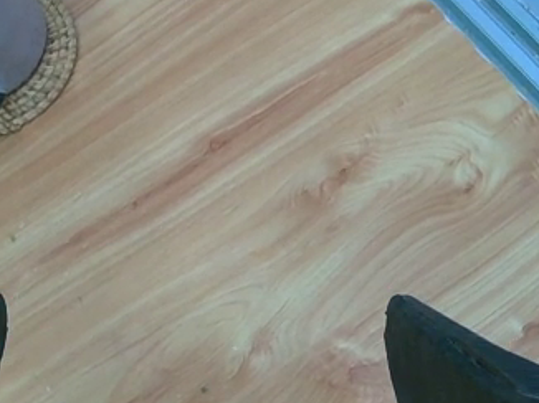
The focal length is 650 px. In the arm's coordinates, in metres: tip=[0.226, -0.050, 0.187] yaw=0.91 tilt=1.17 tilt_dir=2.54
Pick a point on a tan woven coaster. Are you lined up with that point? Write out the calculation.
Tan woven coaster: pixel (43, 88)
Going straight down, the gripper lands at: (255, 373)
Offset right in the image ≈ -0.121 m
Offset up in the image ≈ 0.163 m
Image right, in the arm's axes = (cos(yaw), sin(yaw)) = (cos(0.91), sin(0.91)) = (0.614, 0.790)
Image up, in the arm's axes = (-sin(yaw), cos(yaw)) = (-0.790, 0.614)
Move = offset right × image right + offset up × image up = -0.121 × (0.614, 0.790) + 0.163 × (-0.790, 0.614) = (-0.203, 0.004) m
New position = tip + move = (0.226, -0.050) + (-0.203, 0.004) = (0.023, -0.046) m
Distance to move = √((-0.203)² + 0.004²) = 0.203 m
Lined up (within 0.02 m)? 0.203 ≥ 0.02, so no
